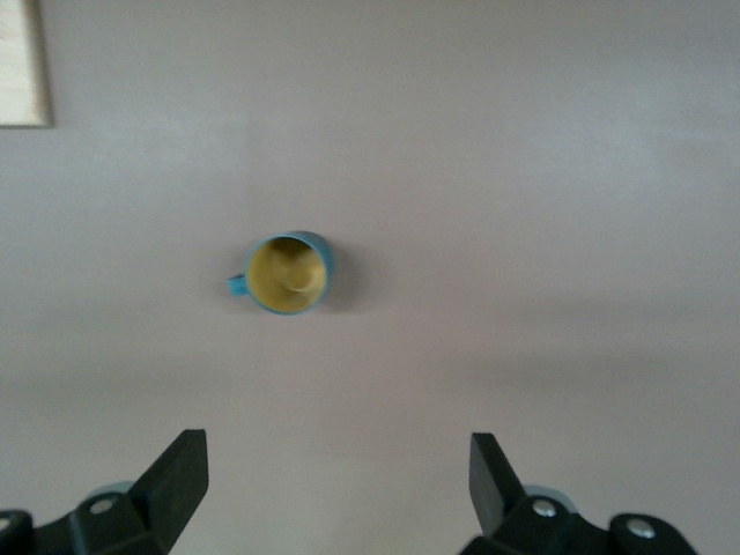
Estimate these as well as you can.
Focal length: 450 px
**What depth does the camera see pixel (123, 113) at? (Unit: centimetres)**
51.0 centimetres.

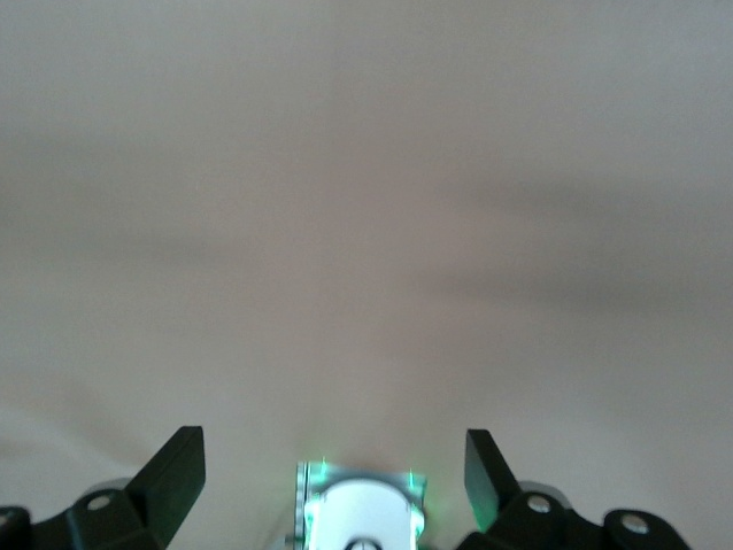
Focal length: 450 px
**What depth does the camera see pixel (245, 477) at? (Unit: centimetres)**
67.8 centimetres.

